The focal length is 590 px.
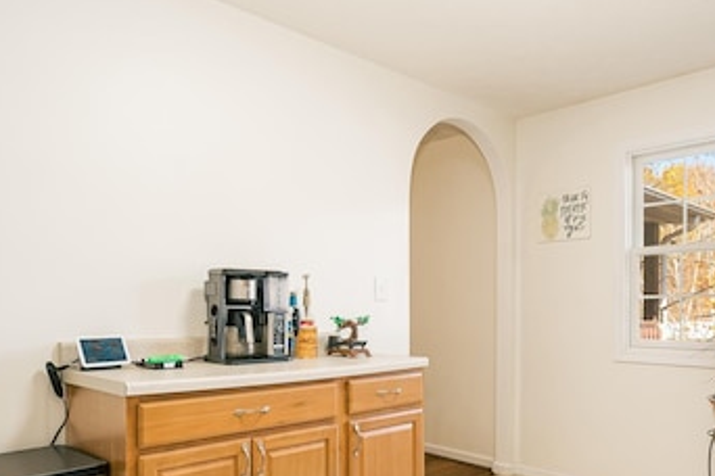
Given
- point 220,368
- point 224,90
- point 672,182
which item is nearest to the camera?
point 220,368

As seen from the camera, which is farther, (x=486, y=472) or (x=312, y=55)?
(x=486, y=472)

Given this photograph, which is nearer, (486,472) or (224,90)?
(224,90)

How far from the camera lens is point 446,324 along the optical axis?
4.74 m

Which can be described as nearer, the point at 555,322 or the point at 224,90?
the point at 224,90

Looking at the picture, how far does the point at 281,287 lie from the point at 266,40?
125cm

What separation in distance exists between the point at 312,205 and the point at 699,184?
2.32 metres

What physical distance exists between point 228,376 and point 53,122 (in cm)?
119

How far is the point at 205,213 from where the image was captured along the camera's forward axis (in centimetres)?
281

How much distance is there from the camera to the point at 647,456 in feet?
10.8

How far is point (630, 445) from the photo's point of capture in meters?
3.38

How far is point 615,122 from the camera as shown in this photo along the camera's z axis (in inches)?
147

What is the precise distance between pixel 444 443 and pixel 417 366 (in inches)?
90.7

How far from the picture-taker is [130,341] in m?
2.51

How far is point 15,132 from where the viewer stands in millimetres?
2374

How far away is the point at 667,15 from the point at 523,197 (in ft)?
5.59

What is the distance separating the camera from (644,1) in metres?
2.64

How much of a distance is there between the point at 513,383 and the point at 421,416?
5.41 ft

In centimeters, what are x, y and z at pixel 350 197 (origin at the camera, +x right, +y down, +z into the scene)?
(-2, -21, 335)

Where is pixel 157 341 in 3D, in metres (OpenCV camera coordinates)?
(-0.81, 0.44, 2.56)

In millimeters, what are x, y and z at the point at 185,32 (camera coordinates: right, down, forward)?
(-726, -881, 2837)

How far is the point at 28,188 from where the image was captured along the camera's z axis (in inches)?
93.5

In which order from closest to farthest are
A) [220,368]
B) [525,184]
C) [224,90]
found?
[220,368] < [224,90] < [525,184]
